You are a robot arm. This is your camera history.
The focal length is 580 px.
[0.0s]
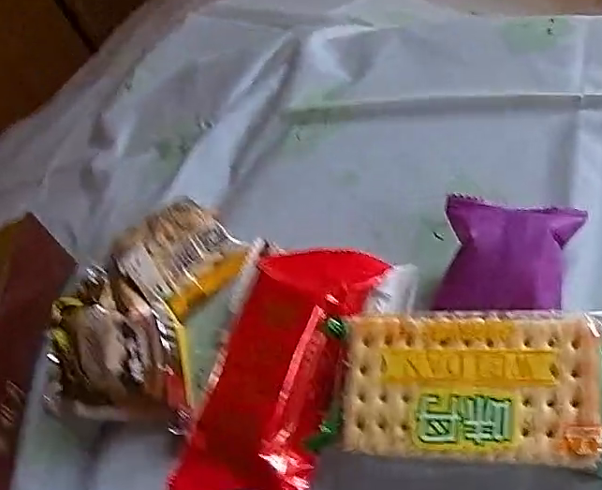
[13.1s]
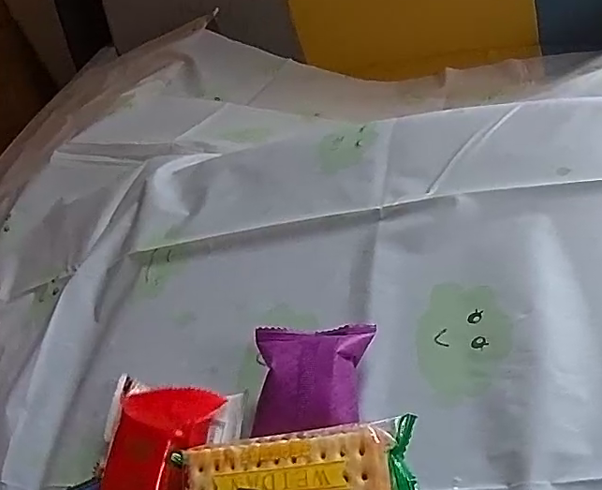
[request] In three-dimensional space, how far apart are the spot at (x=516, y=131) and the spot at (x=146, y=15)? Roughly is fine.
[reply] 84 cm
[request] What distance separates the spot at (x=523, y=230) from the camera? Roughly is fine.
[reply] 28 cm
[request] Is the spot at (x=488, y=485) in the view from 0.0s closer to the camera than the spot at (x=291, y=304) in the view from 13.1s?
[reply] yes
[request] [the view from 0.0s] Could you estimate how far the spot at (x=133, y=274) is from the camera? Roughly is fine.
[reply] 29 cm
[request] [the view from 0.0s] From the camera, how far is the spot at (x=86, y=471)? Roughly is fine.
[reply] 26 cm
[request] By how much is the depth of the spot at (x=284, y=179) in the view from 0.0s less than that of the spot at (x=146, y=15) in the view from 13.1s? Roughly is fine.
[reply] 65 cm
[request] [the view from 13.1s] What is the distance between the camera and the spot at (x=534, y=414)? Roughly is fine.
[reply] 21 cm
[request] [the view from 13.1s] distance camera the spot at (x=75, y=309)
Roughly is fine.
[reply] 40 cm
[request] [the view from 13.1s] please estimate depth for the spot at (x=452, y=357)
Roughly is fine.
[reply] 25 cm
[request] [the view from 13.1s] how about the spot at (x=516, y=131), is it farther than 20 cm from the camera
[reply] yes
